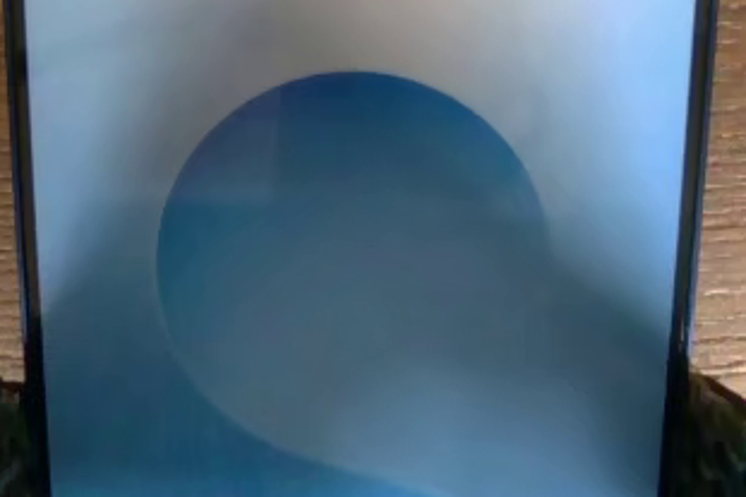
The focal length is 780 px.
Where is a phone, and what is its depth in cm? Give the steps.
Position in the image: (361, 1)
Opposite edges: (17, 188), (699, 188)
Size in pixels = 699 - 17 = 682 px
True size ≈ 6.9 cm
Depth = focal length * true size / size in pixels = 780 * 6.9 / 682 = 7.9 cm
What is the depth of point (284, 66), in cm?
7.6
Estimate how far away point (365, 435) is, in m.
0.083
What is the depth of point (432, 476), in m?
0.084
